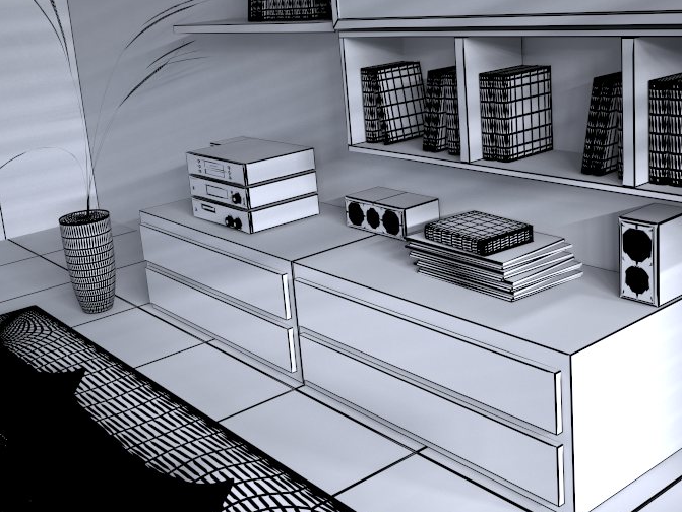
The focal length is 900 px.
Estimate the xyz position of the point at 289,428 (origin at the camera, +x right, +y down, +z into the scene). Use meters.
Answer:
(-0.16, 0.54, 2.87)

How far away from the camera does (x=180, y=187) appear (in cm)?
473

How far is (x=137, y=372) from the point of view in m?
2.04

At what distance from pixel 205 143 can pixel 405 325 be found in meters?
2.13

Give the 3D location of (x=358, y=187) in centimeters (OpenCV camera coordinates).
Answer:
(7, -27, 354)

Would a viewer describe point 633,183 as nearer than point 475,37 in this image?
Yes

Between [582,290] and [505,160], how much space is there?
43 cm

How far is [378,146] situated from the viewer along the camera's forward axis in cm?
299

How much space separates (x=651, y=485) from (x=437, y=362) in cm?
63

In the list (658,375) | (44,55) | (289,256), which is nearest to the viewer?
(658,375)

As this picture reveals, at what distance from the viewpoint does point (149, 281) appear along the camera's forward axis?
3.91 meters

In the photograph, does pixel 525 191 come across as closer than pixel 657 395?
No

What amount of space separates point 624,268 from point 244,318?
145cm

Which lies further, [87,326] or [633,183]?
[87,326]

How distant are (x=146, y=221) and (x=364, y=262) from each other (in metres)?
1.29

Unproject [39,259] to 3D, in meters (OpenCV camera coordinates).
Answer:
(-1.65, 0.02, 4.88)

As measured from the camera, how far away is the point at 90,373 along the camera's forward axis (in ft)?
6.71

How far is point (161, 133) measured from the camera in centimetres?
475

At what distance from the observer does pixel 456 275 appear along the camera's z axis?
266 cm

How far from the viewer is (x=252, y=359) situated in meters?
3.40

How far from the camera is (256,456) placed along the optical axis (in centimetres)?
164

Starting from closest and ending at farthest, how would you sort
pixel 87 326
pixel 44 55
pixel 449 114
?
pixel 449 114 → pixel 87 326 → pixel 44 55

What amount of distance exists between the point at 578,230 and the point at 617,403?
61 cm
